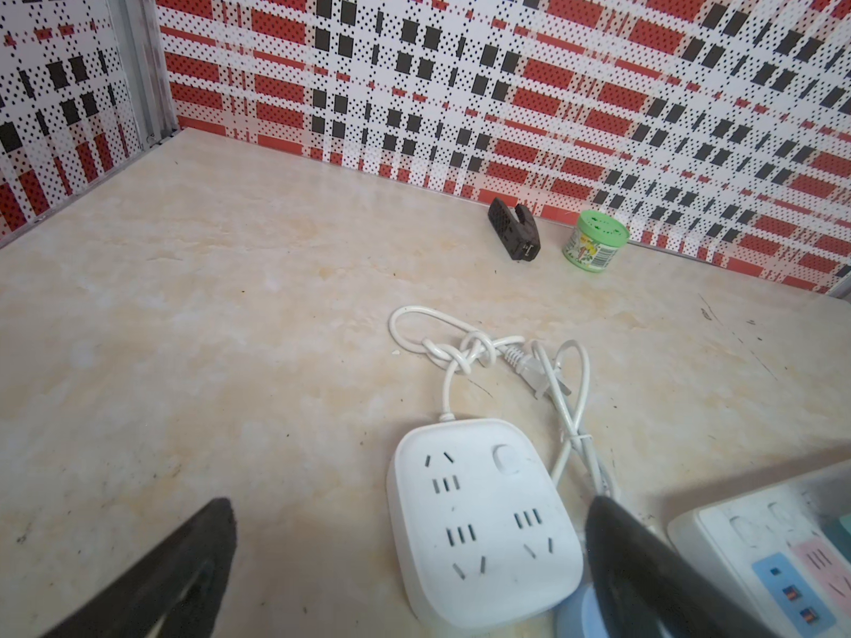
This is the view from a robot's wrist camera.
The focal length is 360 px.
Starting at the camera, which would the arm touch after the shorter straight move, the white socket block seen at [482, 530] or the black clip seen at [512, 229]?

the white socket block

Which of the black clip seen at [512, 229] or the white socket block seen at [482, 530] survives longer if the picture is cropped downward from its top?

the white socket block

To grab the black clip seen at [512, 229], should the gripper head right or left in the camera's view?

right

